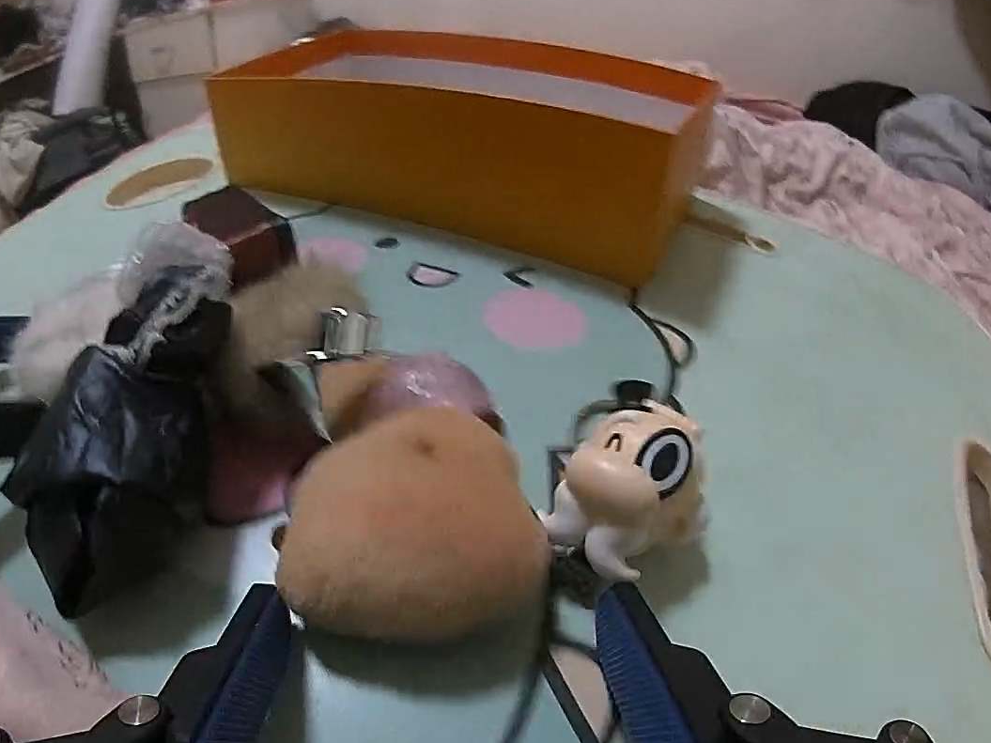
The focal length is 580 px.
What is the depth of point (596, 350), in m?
0.188
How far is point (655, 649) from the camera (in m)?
0.088
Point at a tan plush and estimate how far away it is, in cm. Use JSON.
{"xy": [413, 536], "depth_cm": 10.2}
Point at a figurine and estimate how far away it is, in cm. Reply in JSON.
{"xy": [627, 494], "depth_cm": 10.6}
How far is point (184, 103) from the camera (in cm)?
129.5
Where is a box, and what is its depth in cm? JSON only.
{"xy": [565, 155], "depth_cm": 18.5}
